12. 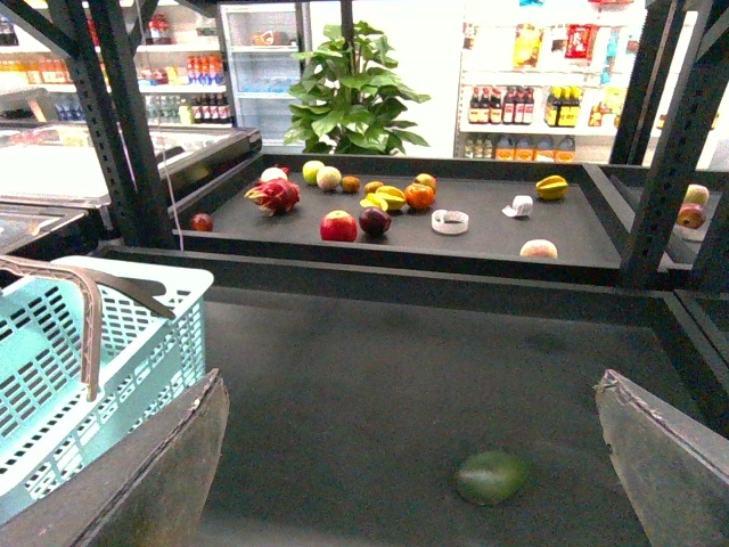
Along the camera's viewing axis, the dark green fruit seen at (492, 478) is 518 mm out.
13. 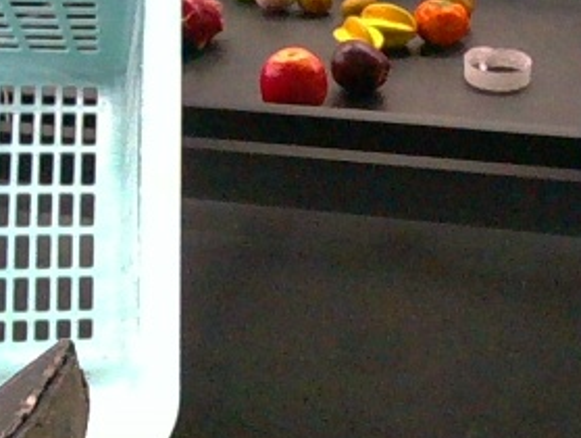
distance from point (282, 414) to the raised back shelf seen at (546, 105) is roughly 622 mm
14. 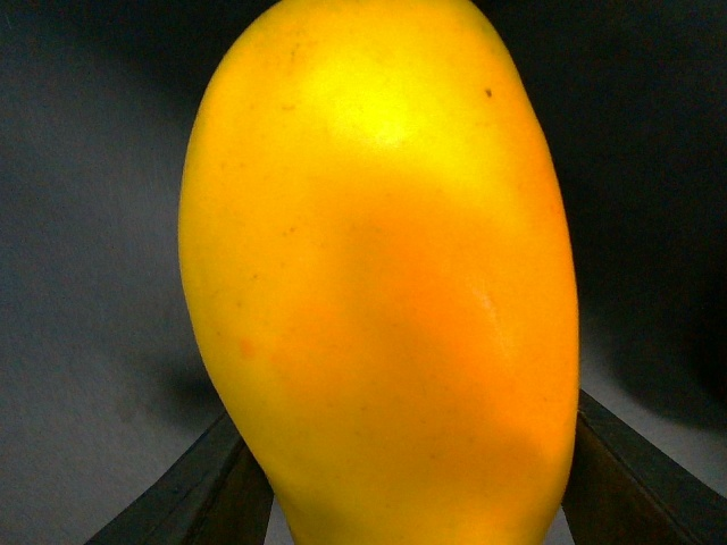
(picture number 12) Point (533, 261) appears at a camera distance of 902 mm.
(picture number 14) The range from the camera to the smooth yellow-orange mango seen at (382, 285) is 59 mm.
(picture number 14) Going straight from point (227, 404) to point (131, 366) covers 68 mm.
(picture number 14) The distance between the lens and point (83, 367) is 123 mm.
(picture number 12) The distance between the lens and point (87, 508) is 62 mm.
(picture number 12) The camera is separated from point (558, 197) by 1334 mm.
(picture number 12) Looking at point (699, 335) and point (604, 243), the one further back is point (604, 243).
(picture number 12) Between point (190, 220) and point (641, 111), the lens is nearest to point (190, 220).
